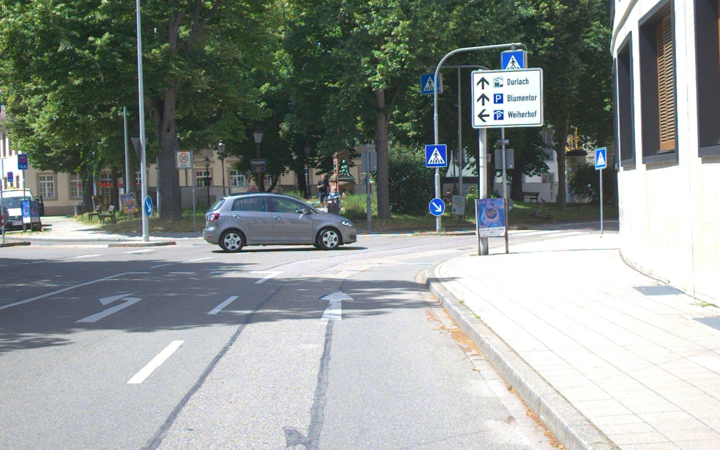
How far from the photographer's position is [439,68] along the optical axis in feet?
166

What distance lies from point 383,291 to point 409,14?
2986 cm

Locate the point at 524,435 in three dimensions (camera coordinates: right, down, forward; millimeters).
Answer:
(1037, 1314, 8282)

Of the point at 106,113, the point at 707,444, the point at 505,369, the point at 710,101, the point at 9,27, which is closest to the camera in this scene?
the point at 707,444

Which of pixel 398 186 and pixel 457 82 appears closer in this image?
pixel 398 186

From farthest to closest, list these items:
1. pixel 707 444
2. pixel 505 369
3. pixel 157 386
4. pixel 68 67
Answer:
1. pixel 68 67
2. pixel 505 369
3. pixel 157 386
4. pixel 707 444

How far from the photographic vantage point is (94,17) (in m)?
46.8

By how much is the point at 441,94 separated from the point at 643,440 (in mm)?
43879

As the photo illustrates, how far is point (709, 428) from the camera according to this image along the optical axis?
7.40 m

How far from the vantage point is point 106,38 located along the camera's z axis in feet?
153

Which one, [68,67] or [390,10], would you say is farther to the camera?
[390,10]

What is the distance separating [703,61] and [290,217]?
20.9 metres

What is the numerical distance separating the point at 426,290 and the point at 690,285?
541 centimetres

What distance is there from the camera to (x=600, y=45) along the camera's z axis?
221ft

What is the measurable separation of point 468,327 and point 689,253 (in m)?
3.45

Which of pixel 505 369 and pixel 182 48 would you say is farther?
pixel 182 48

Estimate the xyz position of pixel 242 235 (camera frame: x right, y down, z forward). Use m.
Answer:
(-3.12, 0.29, 34.97)

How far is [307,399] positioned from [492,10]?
43.6 metres

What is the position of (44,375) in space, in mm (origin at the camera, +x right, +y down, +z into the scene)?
(-2561, 1215, 10678)

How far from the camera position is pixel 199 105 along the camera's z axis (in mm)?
54761

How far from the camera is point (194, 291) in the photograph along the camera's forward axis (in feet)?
67.0

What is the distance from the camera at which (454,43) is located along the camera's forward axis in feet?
160

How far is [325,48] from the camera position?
5494cm
